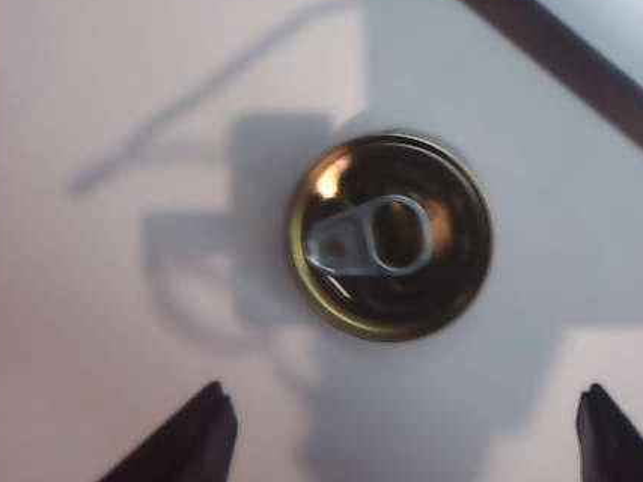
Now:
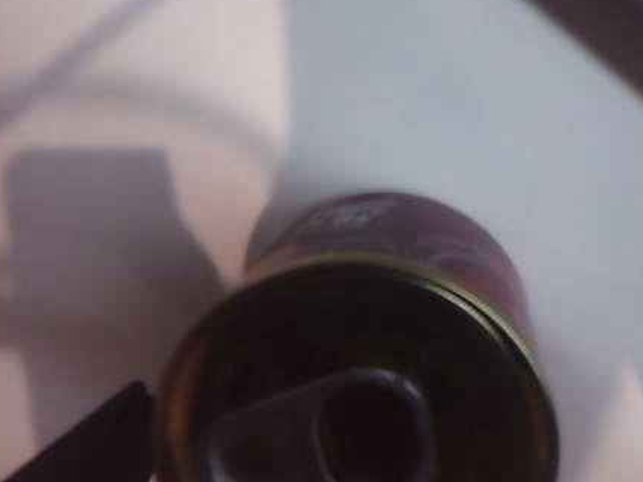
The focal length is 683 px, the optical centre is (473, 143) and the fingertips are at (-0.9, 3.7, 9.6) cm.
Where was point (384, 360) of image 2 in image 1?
[405, 193]
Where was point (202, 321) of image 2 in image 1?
[309, 170]
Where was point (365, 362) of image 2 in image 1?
[395, 193]
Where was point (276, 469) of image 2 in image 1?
[347, 253]
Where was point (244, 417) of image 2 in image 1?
[330, 224]
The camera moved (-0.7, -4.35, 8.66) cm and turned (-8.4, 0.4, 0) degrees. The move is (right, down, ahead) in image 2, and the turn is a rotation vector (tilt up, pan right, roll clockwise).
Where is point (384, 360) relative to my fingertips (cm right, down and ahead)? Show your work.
In image 1: (405, 193)
Lens distortion: small
Without the rotation = (405, 193) rotated by (8.4, -0.4, 0) degrees = (400, 93)
Disparity in y = 93 − 360 = -267 px
Pixels from centre = 93 − 143 = -50 px
Depth = (focal length × move down − pixels from centre × move ahead) / disparity = (683 × (-4.35) − (-50) × 8.66) / (-267) = (-2971.05 − (-433)) / (-267) = -2538.05 / (-267) = 9.5 cm
Right of the camera = (x − centre x) × depth / focal length = (384 − 473) × 9.5 / 683 = -1.2 cm
Down from the camera = (y − centre y) × depth / focal length = (360 − 143) × 9.5 / 683 = 3.0 cm
Offset = (right, down, depth) − fingertips = (-1.2, 3.0, 9.5) − (-0.9, 3.7, 9.6) = (-0.3, -0.7, -0.1) cm
Between the fingers? yes
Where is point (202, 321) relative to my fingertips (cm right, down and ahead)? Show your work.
In image 1: (309, 170)
Lens distortion: small
Without the rotation = (309, 170) rotated by (8.4, -0.4, 0) degrees = (303, 70)
Disparity in y = 70 − 321 = -251 px
Pixels from centre = 70 − 143 = -73 px
Depth = (focal length × move down − pixels from centre × move ahead) / disparity = (683 × (-4.35) − (-73) × 8.66) / (-251) = (-2971.05 − (-632.18)) / (-251) = -2338.87 / (-251) = 9.3 cm
Right of the camera = (x − centre x) × depth / focal length = (202 − 473) × 9.3 / 683 = -3.7 cm
Down from the camera = (y − centre y) × depth / focal length = (321 − 143) × 9.3 / 683 = 2.4 cm
Offset = (right, down, depth) − fingertips = (-3.7, 2.4, 9.3) − (-0.9, 3.7, 9.6) = (-2.8, -1.3, -0.3) cm
Between the fingers? maybe
